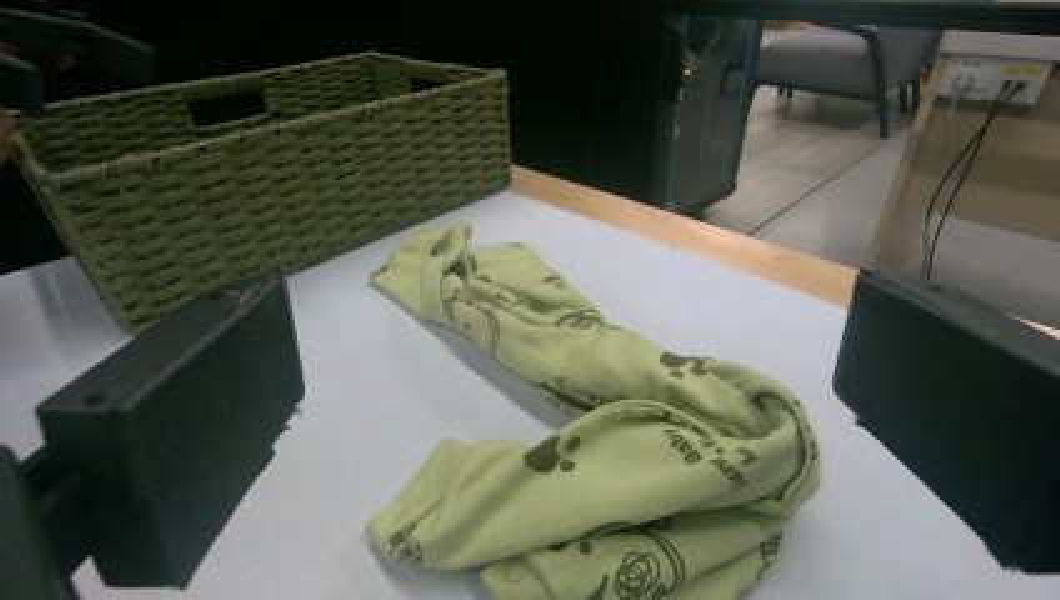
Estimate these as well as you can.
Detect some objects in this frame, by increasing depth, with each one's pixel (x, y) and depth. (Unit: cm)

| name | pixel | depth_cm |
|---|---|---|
| green baby clothing | [671, 476] | 21.3 |
| green wicker basket | [166, 196] | 35.8 |
| white power outlet | [1033, 76] | 109.3 |
| white power outlet | [968, 73] | 118.7 |
| gray armchair | [851, 61] | 253.6 |

